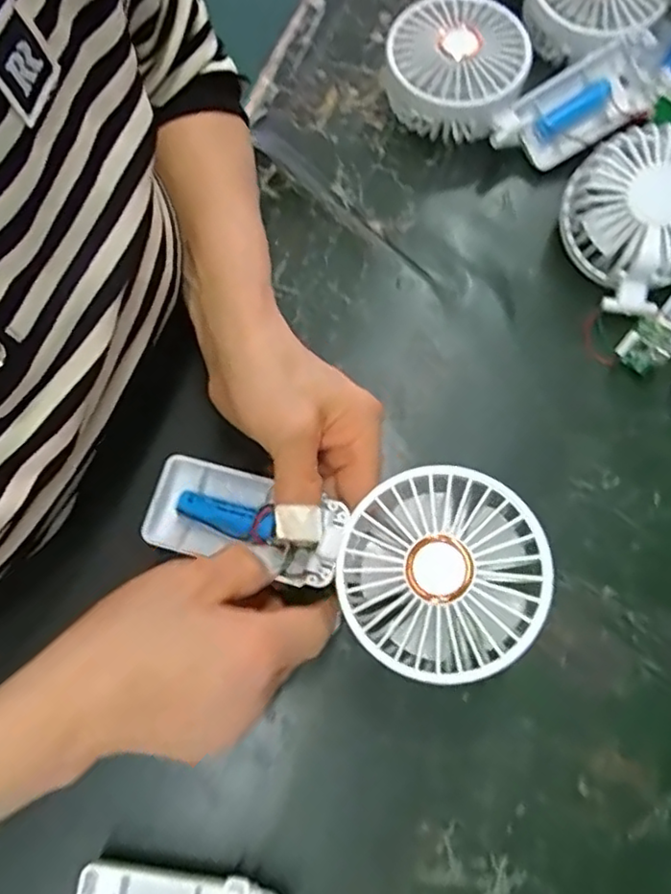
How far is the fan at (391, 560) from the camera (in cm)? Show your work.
Endpoints: (167, 459), (531, 647)
Physical span ≈ 18.4 cm
Apparent span = √((531 − 167)² + (647 − 459)²) = 410 px
Focal length ≈ 650 px
Distance = focal length × physical span / apparent span = 650 × 18.4 / 410 = 29.2 cm
